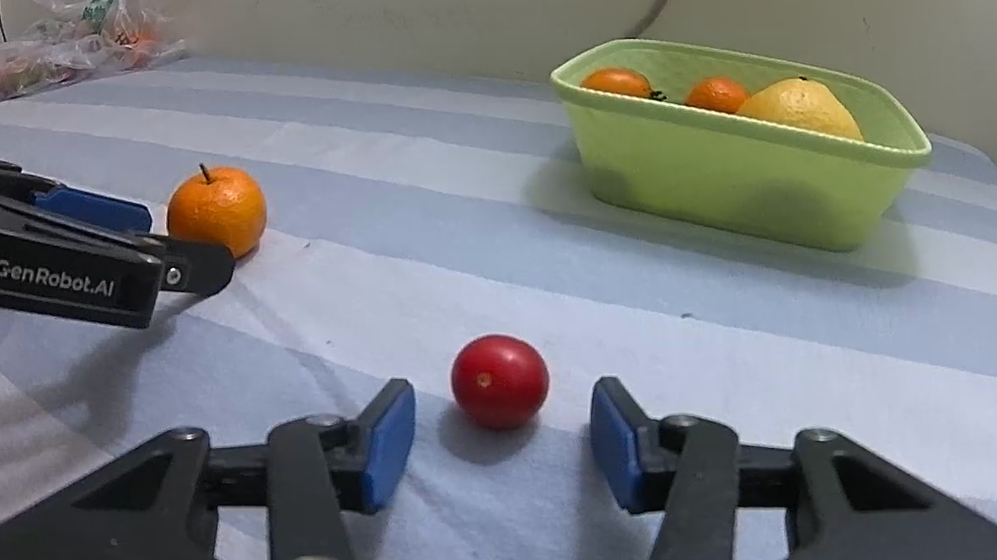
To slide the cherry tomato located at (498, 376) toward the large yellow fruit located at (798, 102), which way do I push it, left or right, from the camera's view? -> right
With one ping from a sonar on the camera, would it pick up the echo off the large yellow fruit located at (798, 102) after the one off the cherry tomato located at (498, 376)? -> yes
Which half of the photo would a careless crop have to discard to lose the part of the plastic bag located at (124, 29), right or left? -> left
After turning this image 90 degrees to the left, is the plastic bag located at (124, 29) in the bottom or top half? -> bottom
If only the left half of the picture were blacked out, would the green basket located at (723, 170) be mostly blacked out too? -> no
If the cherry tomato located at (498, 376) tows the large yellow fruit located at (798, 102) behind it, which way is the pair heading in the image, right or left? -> left
